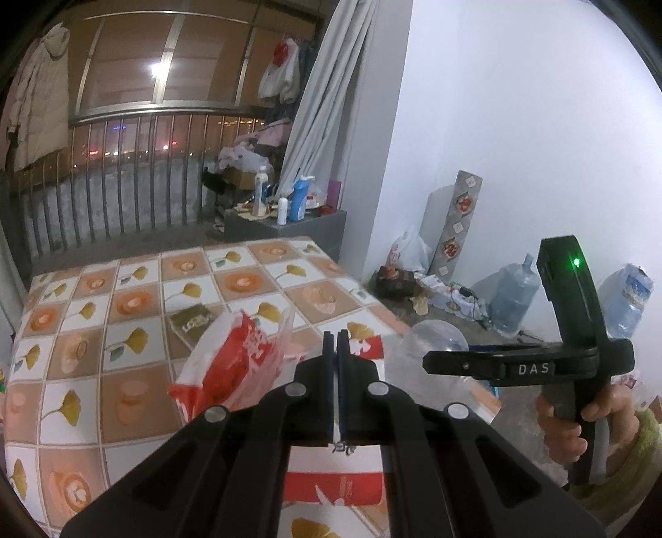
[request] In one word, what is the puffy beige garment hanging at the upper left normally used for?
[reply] Warmth
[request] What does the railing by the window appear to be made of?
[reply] The railing appears to be made of metal.
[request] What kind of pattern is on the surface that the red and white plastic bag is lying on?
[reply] Checked squares with yellow leaves
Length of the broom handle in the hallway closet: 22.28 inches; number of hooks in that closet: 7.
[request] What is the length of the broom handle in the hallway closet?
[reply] The broom handle in the hallway closet is 22.28 inches long.
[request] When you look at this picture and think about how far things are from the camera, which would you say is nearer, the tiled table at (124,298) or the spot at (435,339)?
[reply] Closer: the spot at (435,339)
